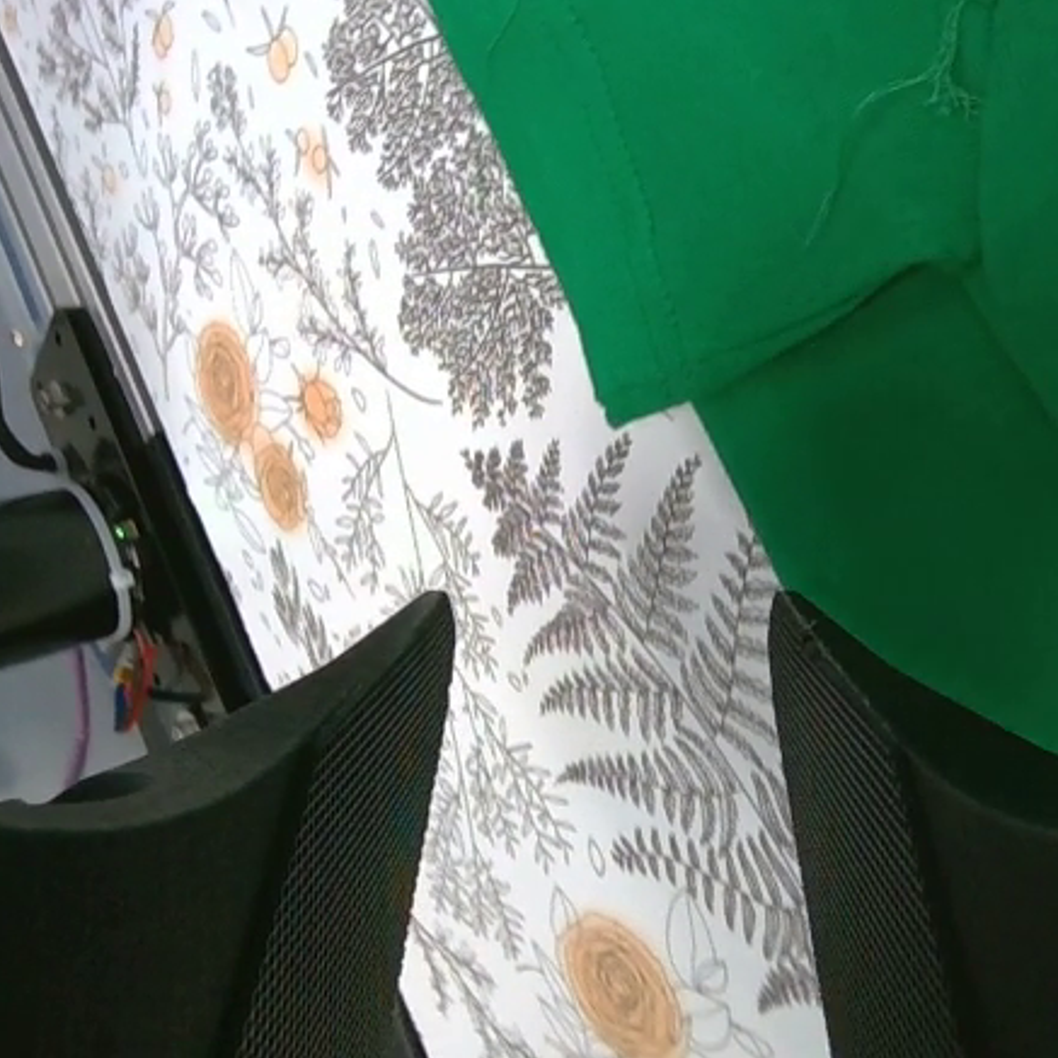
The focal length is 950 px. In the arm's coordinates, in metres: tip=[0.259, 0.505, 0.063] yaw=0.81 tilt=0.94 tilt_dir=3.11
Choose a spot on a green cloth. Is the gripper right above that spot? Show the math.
Green cloth: pixel (1005, 216)
Spot straight below the gripper: (757, 556)
Error right in the image ≈ 0.045 m
Error up in the image ≈ 0.060 m
Image right, in the arm's axes = (cos(yaw), sin(yaw)) = (cos(0.81), sin(0.81)) = (0.689, 0.724)
Image up, in the arm's axes = (-sin(yaw), cos(yaw)) = (-0.724, 0.689)
Move = error right × image right + error up × image up = 0.045 × (0.689, 0.724) + 0.060 × (-0.724, 0.689) = (-0.012, 0.074) m
Target = tip + move = (0.259, 0.505) + (-0.012, 0.074) = (0.247, 0.579) m
Distance to move = √((-0.012)² + 0.074²) = 0.075 m
Lined up (within 0.02 m)? 0.075 ≥ 0.02, so no
